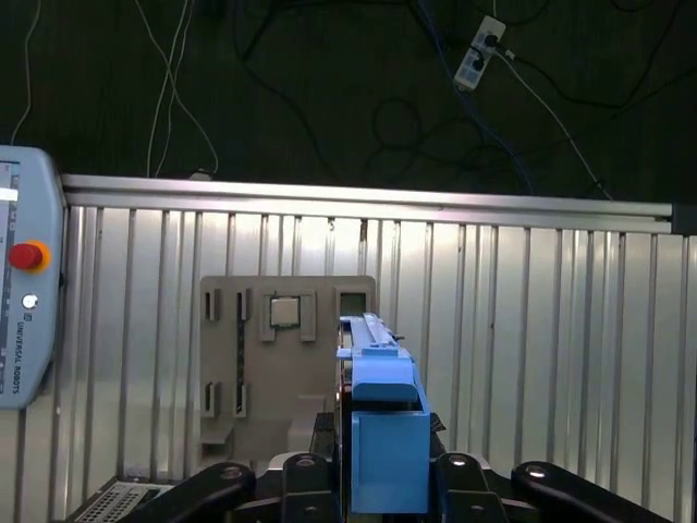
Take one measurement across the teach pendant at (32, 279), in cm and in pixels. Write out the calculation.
True size ≈ 28.5 cm
Edge pixels: (32, 148), (32, 400)
Apparent size = 400 − 148 = 252 px
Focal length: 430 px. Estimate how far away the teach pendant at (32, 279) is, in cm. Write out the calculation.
Depth = focal length × true size / apparent size = 430 × 28.5 / 252 = 48.6 cm
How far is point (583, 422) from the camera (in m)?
0.526
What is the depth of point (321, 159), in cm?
136.6
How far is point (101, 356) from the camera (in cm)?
51.7
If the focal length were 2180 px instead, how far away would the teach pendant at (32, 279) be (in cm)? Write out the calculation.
Depth = focal length × true size / apparent size = 2180 × 28.5 / 252 = 246.5 cm
